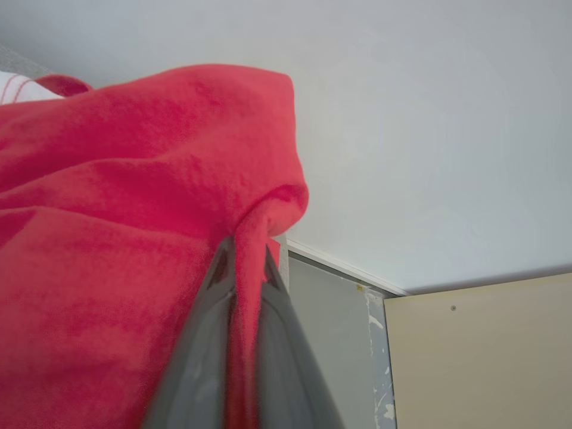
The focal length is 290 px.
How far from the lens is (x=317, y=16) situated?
0.287 m

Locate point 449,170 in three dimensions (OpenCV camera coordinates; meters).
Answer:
(0.232, -0.063, 0.450)

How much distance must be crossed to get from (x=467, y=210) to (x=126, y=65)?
548 millimetres

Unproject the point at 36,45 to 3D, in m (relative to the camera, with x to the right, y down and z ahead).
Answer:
(-0.262, -0.180, 0.286)

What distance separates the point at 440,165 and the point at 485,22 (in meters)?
0.188

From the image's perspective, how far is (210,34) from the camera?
295 millimetres

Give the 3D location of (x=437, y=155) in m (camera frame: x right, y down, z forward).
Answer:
(0.204, -0.079, 0.430)

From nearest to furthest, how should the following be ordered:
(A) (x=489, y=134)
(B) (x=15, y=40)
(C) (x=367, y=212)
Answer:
(B) (x=15, y=40)
(A) (x=489, y=134)
(C) (x=367, y=212)

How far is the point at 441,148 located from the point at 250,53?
0.275m

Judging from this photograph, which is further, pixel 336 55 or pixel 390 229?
pixel 390 229

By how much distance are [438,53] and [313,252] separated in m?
0.417

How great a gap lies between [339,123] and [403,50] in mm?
99

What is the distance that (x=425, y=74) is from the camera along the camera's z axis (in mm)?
336

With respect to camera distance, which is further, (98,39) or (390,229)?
(390,229)

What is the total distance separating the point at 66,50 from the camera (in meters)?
0.293

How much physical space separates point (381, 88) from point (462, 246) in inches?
16.64

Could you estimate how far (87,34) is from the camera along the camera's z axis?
0.283 metres

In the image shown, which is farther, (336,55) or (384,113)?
(384,113)

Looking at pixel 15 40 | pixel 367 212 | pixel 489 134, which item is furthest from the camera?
pixel 367 212

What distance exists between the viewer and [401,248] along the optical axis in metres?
0.637

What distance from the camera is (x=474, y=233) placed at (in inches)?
23.05

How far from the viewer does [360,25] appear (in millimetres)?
296

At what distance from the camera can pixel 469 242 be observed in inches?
24.00
